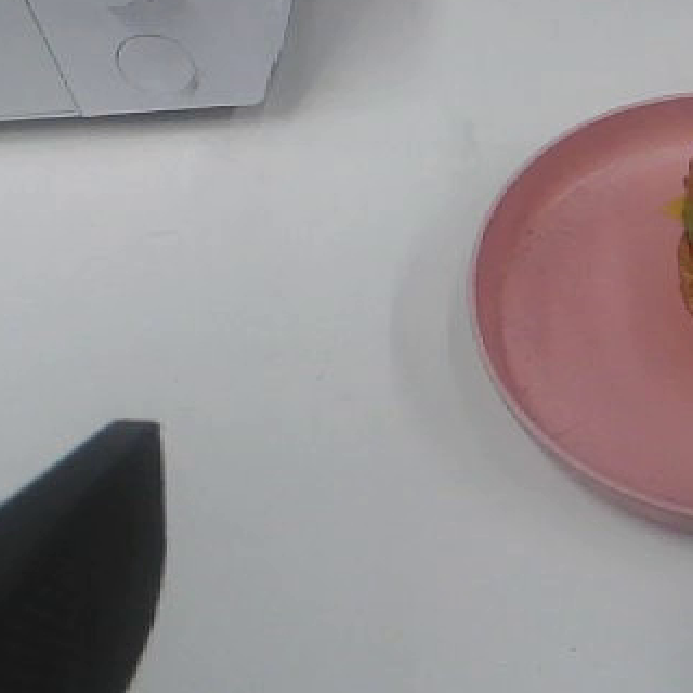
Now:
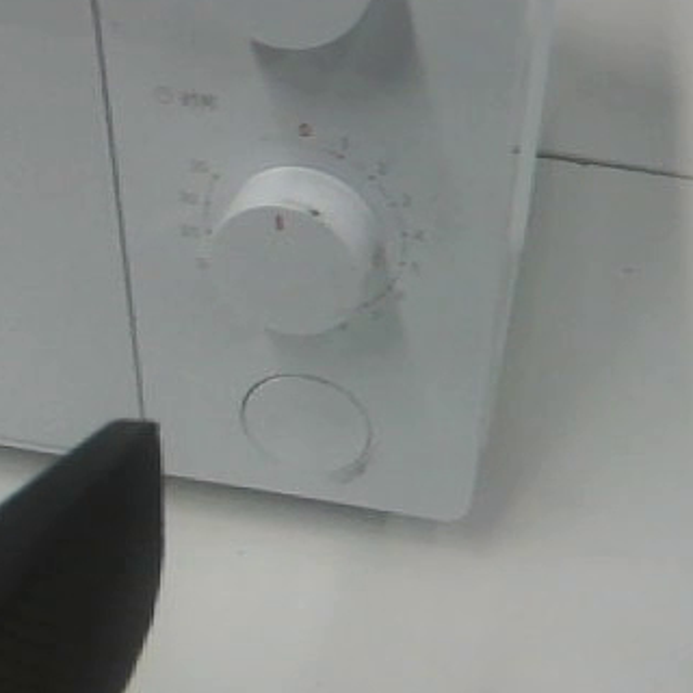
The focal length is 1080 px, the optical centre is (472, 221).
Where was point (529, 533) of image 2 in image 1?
[314, 107]
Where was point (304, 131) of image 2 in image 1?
out of view
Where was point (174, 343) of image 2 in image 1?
[65, 32]
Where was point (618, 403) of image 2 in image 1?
[373, 27]
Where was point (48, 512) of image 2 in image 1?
on the gripper
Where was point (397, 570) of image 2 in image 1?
[238, 139]
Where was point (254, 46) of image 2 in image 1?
out of view
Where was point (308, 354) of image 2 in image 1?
[140, 20]
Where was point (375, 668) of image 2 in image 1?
[228, 184]
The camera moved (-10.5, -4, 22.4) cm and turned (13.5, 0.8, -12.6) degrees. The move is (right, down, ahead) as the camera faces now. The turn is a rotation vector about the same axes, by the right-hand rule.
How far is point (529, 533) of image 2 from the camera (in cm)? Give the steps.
In image 1: (314, 107)
Lens distortion: small
With the camera's turn undone = (314, 107) rotated by (-13.5, -0.8, 12.6) degrees = (299, 327)
Disparity in x = 299 - 529 = -230 px
Pixels from centre = 299 - 472 = -173 px
Depth = (focal length * move right - pixels from centre * move ahead) / disparity = (1080 * (-10.5) - (-173) * 22.4) / (-230) = (-11340 - (-3875.2)) / (-230) = -7464.8 / (-230) = 32.5 cm
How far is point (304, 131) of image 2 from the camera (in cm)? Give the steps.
In image 1: out of view, so can't triangulate
Depth by eye: about 24.5 cm
